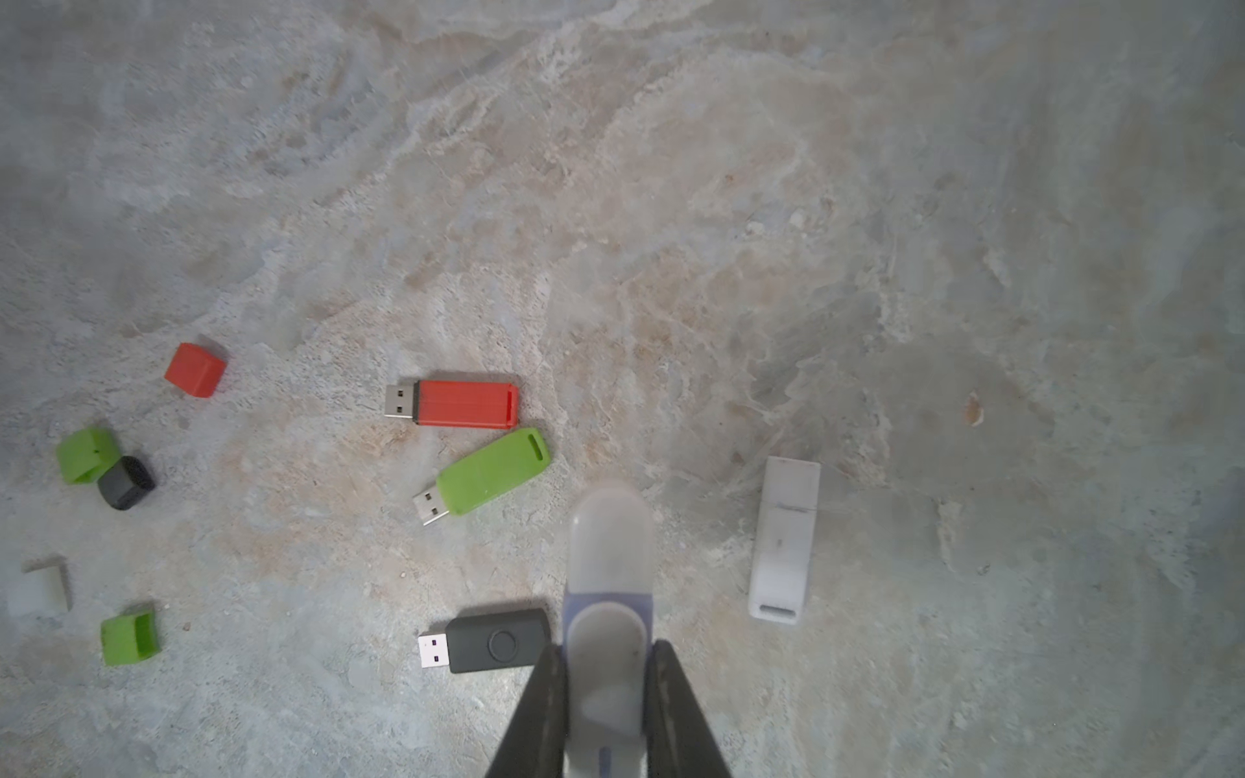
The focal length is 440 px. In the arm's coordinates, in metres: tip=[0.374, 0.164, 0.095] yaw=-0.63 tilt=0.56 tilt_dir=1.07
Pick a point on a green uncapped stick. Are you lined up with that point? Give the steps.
Green uncapped stick: pixel (492, 472)
Spot straight below the gripper: (606, 662)
Error right in the picture ≈ -0.052 m
Error up in the picture ≈ 0.035 m
Picture right, in the arm's axes = (cos(yaw), sin(yaw)) = (cos(-0.63), sin(-0.63)) = (0.808, -0.589)
Picture up, in the arm's axes = (-sin(yaw), cos(yaw)) = (0.589, 0.808)
Move = error right · picture right + error up · picture up = -0.052 · (0.808, -0.589) + 0.035 · (0.589, 0.808) = (-0.021, 0.059) m
Target = tip + move = (0.374, 0.164) + (-0.021, 0.059) = (0.353, 0.223) m
Length of the move = √((-0.021)² + 0.059²) = 0.063 m
Lined up (within 0.02 m)? 0.063 ≥ 0.02, so no
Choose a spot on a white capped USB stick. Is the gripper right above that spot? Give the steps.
White capped USB stick: pixel (784, 540)
Spot straight below the gripper: (606, 662)
Error right in the picture ≈ 0.061 m
Error up in the picture ≈ 0.013 m
Picture right, in the arm's axes = (cos(yaw), sin(yaw)) = (cos(-0.63), sin(-0.63)) = (0.808, -0.589)
Picture up, in the arm's axes = (-sin(yaw), cos(yaw)) = (0.589, 0.808)
Move = error right · picture right + error up · picture up = 0.061 · (0.808, -0.589) + 0.013 · (0.589, 0.808) = (0.057, -0.025) m
Target = tip + move = (0.374, 0.164) + (0.057, -0.025) = (0.431, 0.139) m
Length of the move = √(0.057² + (-0.025)²) = 0.062 m
Lined up (within 0.02 m)? 0.062 ≥ 0.02, so no
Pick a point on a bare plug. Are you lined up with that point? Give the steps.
Bare plug: pixel (495, 643)
Spot straight below the gripper: (606, 662)
Error right in the picture ≈ -0.051 m
Error up in the picture ≈ -0.027 m (measured in the arm's xy plane; from this camera angle, the point appears above the landing spot)
Picture right, in the arm's axes = (cos(yaw), sin(yaw)) = (cos(-0.63), sin(-0.63)) = (0.808, -0.589)
Picture up, in the arm's axes = (-sin(yaw), cos(yaw)) = (0.589, 0.808)
Move = error right · picture right + error up · picture up = -0.051 · (0.808, -0.589) + (-0.027) · (0.589, 0.808) = (-0.057, 0.008) m
Target = tip + move = (0.374, 0.164) + (-0.057, 0.008) = (0.317, 0.172) m
Length of the move = √((-0.057)² + 0.008²) = 0.058 m
Lined up (within 0.02 m)? 0.058 ≥ 0.02, so no
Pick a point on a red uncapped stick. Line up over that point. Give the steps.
Red uncapped stick: pixel (465, 404)
Spot straight below the gripper: (606, 662)
Error right in the picture ≈ -0.063 m
Error up in the picture ≈ 0.061 m
Picture right, in the arm's axes = (cos(yaw), sin(yaw)) = (cos(-0.63), sin(-0.63)) = (0.808, -0.589)
Picture up, in the arm's axes = (-sin(yaw), cos(yaw)) = (0.589, 0.808)
Move = error right · picture right + error up · picture up = -0.063 · (0.808, -0.589) + 0.061 · (0.589, 0.808) = (-0.015, 0.086) m
Target = tip + move = (0.374, 0.164) + (-0.015, 0.086) = (0.359, 0.250) m
Length of the move = √((-0.015)² + 0.086²) = 0.087 m
Lined up to begin with (within 0.02 m)? 0.087 ≥ 0.02, so no
